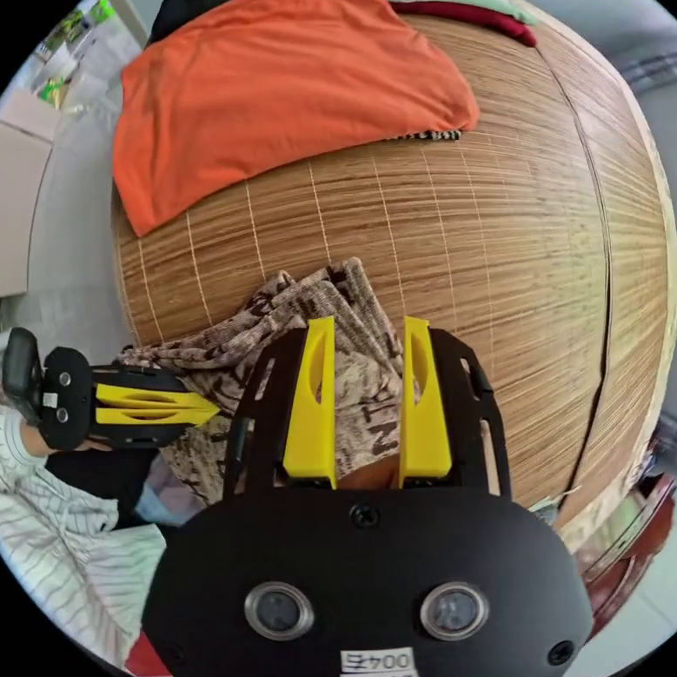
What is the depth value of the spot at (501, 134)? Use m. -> Looks like 0.211 meters.
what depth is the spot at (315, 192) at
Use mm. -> The spot at (315, 192) sits about 222 millimeters away.
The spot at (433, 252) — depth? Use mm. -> 243 millimeters.
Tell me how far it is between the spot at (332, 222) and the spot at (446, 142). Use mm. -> Just about 178 millimeters.
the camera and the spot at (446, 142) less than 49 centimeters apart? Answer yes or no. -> Yes.
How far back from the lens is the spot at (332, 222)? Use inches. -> Its depth is about 9.1 inches.
